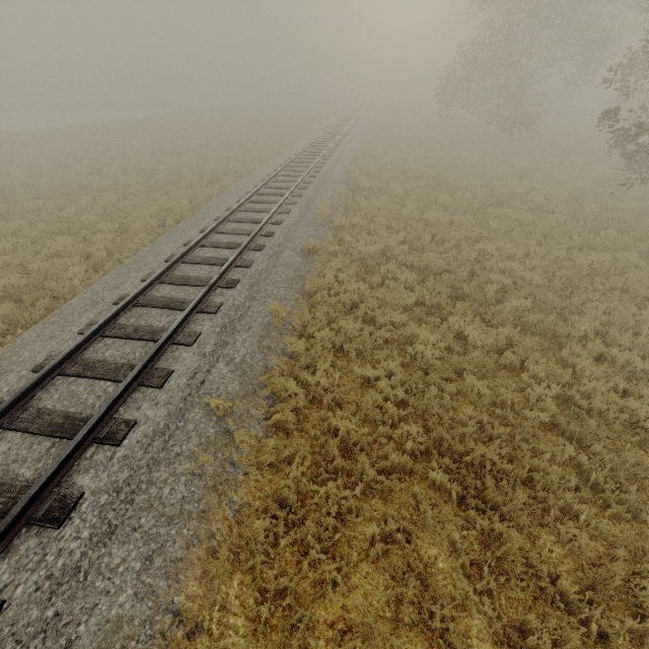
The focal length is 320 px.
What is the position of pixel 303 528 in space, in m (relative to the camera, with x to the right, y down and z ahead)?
(-0.26, 2.58, 4.10)

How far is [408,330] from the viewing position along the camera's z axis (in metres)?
6.96

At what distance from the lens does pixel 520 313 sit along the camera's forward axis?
7.93m

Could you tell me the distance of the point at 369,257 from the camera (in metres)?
9.89

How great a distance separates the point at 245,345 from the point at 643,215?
1609cm

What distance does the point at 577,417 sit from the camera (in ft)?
18.2

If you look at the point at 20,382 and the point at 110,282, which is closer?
the point at 20,382

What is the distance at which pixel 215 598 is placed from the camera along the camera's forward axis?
367cm

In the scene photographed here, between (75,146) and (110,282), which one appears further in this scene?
(75,146)

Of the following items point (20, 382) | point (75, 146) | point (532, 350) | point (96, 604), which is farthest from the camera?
point (75, 146)

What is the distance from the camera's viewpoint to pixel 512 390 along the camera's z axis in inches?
247

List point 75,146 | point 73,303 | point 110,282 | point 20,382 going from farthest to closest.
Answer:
point 75,146
point 110,282
point 73,303
point 20,382

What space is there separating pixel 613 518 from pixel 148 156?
27.1 meters

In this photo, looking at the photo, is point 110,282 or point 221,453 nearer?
point 221,453

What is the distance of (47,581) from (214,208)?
40.8ft

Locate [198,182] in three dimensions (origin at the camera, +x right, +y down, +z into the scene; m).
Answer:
(-6.87, -7.75, 17.66)

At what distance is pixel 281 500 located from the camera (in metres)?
4.60

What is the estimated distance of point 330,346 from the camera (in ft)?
21.9

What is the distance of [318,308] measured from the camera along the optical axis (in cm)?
748

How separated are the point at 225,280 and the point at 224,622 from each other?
6542mm
